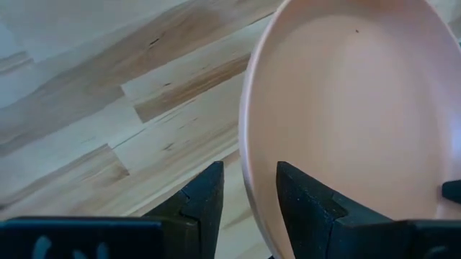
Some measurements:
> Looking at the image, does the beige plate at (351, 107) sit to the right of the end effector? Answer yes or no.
yes
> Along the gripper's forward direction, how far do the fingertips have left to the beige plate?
About 5.6 cm.
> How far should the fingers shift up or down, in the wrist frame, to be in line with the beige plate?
About 1.7 cm up.
